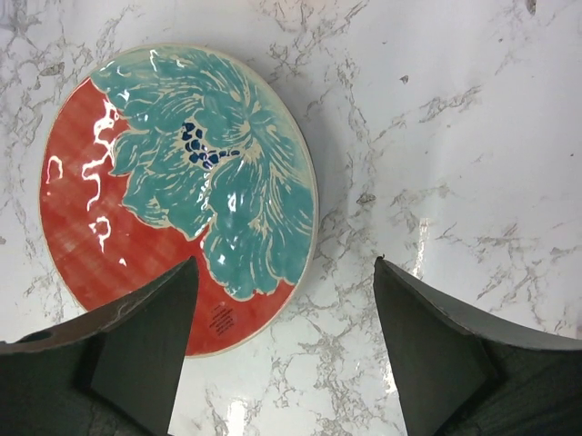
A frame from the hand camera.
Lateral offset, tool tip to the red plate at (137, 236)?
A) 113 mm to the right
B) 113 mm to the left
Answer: B)
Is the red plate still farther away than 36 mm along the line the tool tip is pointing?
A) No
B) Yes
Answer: B)
